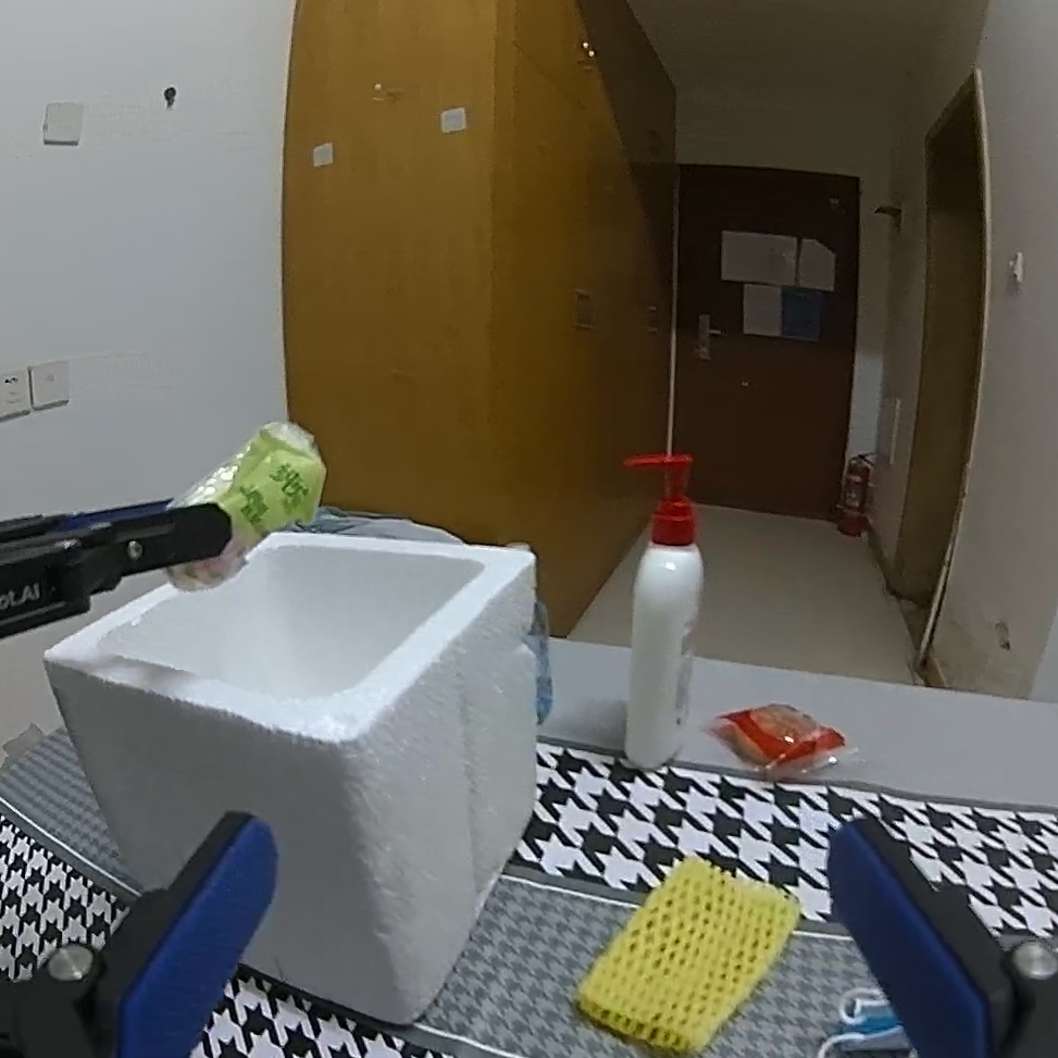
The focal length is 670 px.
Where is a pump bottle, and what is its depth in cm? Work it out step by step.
Pixel: (663, 624)
Opposite edges: (632, 610), (698, 612)
Span in pixels = √((698 − 632)² + (612 − 610)²) = 66 px
Real span ≈ 4.0 cm
Depth = focal length × real span ÷ span in pixels = 670 × 4.0 ÷ 66 = 40.6 cm
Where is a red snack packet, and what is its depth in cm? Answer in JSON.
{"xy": [779, 735], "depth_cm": 42.4}
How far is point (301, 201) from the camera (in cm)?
133.2
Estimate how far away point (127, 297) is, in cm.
102.0
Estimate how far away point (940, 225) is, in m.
1.941
